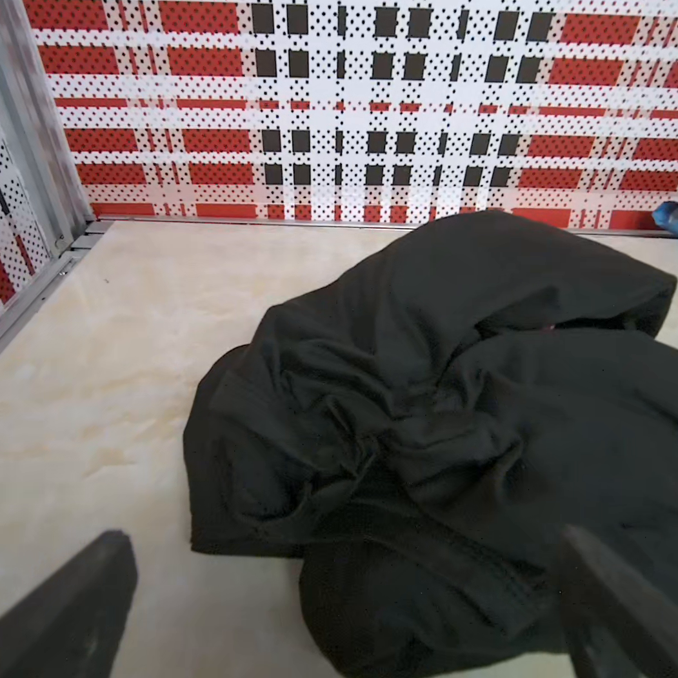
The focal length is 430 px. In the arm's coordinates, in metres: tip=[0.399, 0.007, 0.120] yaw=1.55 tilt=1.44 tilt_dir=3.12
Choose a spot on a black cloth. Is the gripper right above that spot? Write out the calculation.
Black cloth: at (459, 404)
Spot straight below the gripper: below the image
Gap right in the image ≈ 0.052 m
Gap up in the image ≈ 0.082 m
Image right, in the arm's axes = (cos(yaw), sin(yaw)) = (cos(1.55), sin(1.55)) = (0.021, 1.000)
Image up, in the arm's axes = (-sin(yaw), cos(yaw)) = (-1.000, 0.021)
Move = gap right × image right + gap up × image up = 0.052 × (0.021, 1.000) + 0.082 × (-1.000, 0.021) = (-0.081, 0.054) m
New position = tip + move = (0.399, 0.007) + (-0.081, 0.054) = (0.318, 0.061) m
Distance to move = √((-0.081)² + 0.054²) = 0.097 m
Lined up (within 0.02 m)? 0.097 ≥ 0.02, so no
